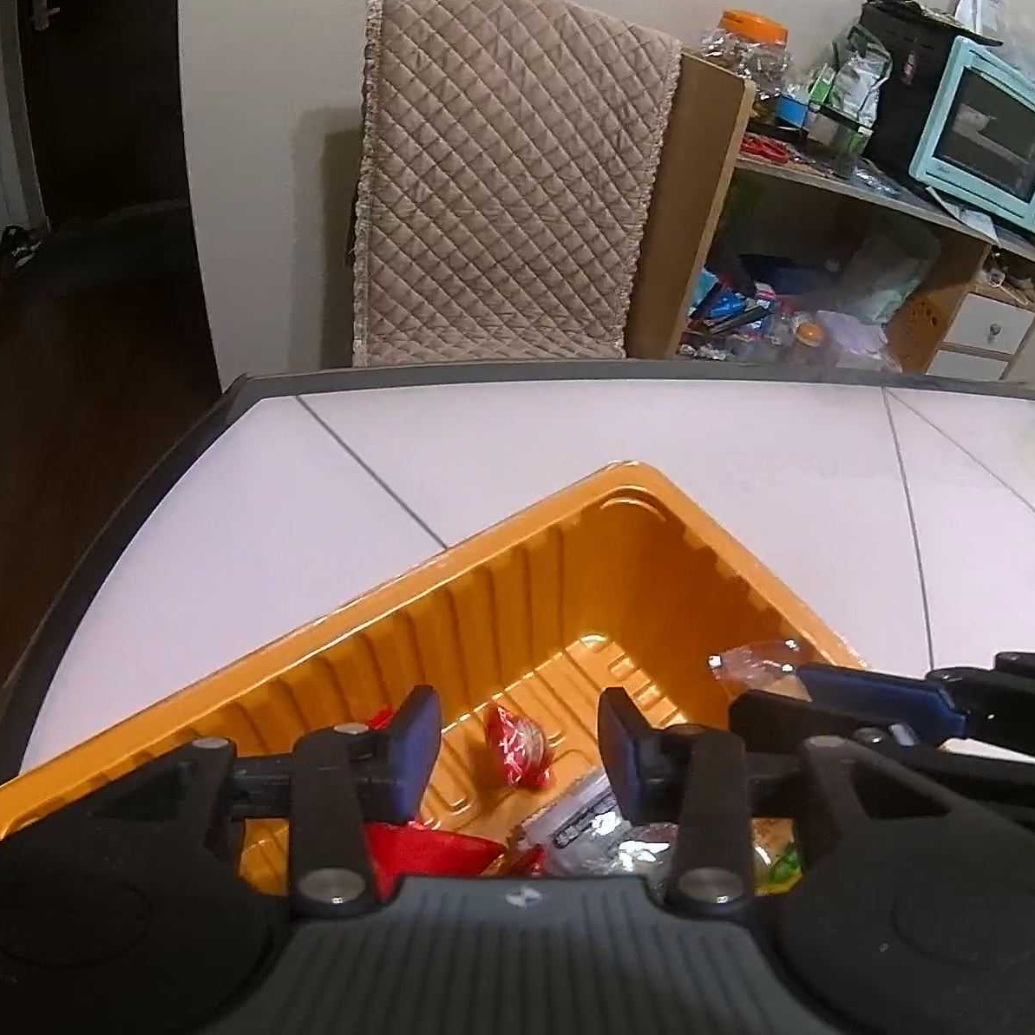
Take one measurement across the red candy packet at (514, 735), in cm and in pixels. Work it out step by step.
Physical size ≈ 3.4 cm
Edges: (501, 706), (538, 789)
Apparent size = sqrt((538 - 501)^2 + (789 - 706)^2) = 91 px
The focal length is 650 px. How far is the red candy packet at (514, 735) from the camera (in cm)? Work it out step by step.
Distance from the camera = focal length * physical size / apparent size = 650 * 3.4 / 91 = 24.3 cm
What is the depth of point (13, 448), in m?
1.24
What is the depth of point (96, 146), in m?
1.80
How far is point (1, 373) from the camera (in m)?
1.41
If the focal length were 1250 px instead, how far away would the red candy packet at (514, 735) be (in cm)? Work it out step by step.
Distance from the camera = focal length * physical size / apparent size = 1250 * 3.4 / 91 = 46.7 cm
